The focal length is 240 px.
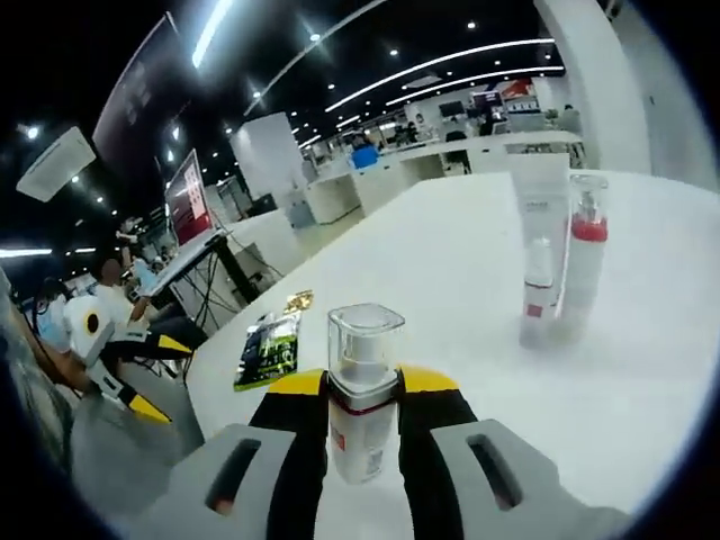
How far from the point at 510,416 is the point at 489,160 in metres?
2.276

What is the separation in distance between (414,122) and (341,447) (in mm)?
6262

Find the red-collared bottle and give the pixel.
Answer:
[583,255]

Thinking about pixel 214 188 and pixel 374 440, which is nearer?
pixel 374 440

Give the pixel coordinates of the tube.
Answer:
(542, 249)

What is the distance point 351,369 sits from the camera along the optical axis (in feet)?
0.307

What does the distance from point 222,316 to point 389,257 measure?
1.729m

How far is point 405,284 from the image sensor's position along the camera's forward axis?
0.396m

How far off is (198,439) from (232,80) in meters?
4.159

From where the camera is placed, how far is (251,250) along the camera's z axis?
1.887m

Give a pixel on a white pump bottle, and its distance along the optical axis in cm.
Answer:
[362,405], 8.9 cm

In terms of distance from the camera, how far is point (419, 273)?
40.8cm

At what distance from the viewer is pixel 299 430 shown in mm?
64

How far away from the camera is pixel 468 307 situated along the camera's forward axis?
0.961ft

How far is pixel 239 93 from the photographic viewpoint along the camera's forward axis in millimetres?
2837

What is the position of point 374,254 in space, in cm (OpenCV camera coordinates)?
(2.8, -2.6, 54.0)

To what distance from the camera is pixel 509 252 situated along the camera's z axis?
35.8cm

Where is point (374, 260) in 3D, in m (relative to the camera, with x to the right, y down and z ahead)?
(0.026, -0.012, 0.513)

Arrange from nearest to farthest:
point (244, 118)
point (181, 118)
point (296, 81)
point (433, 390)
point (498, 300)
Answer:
point (433, 390) < point (498, 300) < point (181, 118) < point (296, 81) < point (244, 118)

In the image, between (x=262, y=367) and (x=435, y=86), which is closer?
(x=262, y=367)
